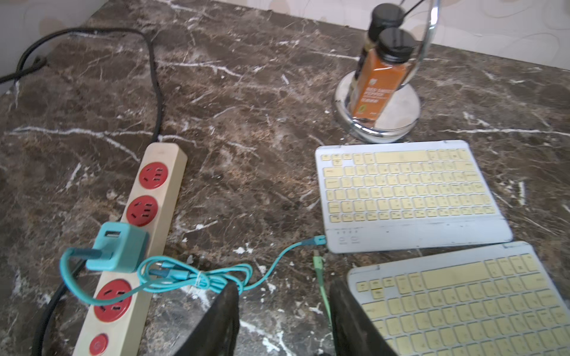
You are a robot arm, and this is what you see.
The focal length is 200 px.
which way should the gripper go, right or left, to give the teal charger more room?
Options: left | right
right
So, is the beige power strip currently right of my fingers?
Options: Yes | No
No
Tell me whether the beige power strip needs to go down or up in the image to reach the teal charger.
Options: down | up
up
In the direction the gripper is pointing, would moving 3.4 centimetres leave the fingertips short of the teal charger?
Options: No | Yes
Yes
